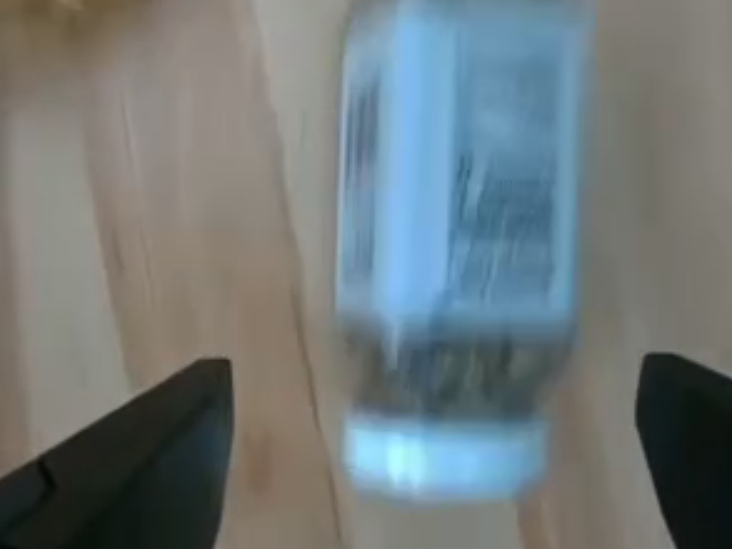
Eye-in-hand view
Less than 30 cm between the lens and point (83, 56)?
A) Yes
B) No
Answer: A
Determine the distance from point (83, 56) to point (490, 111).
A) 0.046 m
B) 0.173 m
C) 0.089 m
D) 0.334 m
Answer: C
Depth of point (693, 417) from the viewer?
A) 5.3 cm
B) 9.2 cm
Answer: B
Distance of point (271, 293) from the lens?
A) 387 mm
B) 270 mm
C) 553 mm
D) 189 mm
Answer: D
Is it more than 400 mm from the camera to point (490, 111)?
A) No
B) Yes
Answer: A
